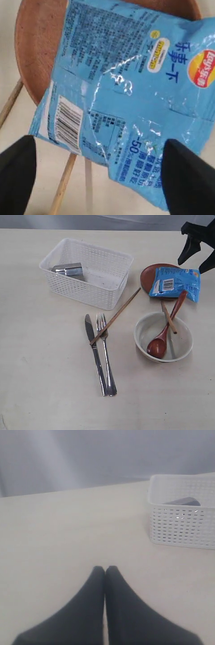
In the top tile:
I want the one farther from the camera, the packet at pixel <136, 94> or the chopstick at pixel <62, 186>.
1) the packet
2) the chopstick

2

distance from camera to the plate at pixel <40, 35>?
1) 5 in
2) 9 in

2

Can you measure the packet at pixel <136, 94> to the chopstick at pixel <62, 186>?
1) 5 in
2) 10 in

1

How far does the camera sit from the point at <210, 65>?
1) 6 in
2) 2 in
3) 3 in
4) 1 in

1

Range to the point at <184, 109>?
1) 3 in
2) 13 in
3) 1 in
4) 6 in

4

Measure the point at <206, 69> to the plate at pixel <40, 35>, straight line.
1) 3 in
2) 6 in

2

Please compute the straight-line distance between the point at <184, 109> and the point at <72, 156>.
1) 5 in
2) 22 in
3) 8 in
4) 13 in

1

